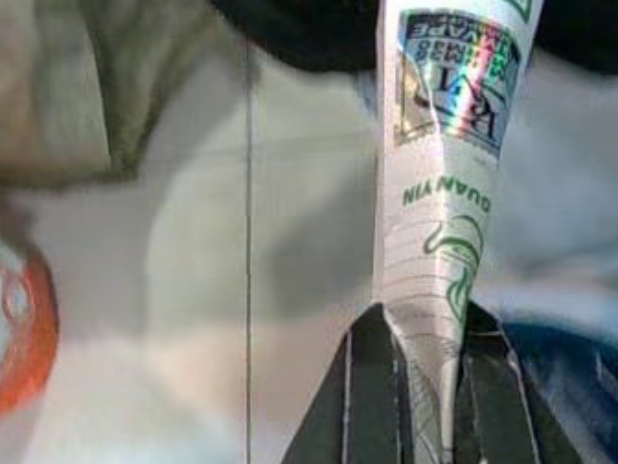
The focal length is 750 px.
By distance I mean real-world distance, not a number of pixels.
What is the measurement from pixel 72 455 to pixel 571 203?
0.609m

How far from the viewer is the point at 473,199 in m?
0.100

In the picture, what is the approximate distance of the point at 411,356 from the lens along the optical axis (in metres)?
0.093

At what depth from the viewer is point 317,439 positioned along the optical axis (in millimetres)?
82

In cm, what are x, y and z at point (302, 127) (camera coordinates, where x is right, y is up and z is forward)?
(-0.8, 14.4, 105.1)

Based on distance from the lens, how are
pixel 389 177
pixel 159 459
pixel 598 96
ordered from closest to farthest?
pixel 389 177
pixel 598 96
pixel 159 459

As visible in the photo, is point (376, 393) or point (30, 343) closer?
point (376, 393)

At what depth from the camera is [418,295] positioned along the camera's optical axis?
0.097 m

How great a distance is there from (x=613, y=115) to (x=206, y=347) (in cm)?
54.4

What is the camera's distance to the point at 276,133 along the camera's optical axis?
105.3 cm

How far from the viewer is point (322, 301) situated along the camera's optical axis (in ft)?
2.969

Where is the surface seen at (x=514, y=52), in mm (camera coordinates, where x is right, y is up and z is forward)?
(30, 27, 110)

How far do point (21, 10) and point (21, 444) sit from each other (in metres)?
0.480

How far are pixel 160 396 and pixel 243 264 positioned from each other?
188 mm

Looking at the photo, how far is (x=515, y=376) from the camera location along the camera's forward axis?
0.082 meters

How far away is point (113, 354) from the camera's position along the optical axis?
919mm

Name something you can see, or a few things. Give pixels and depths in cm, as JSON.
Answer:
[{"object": "paper wrapper", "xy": [455, 135], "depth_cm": 10.5}]

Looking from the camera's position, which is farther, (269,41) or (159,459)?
(159,459)
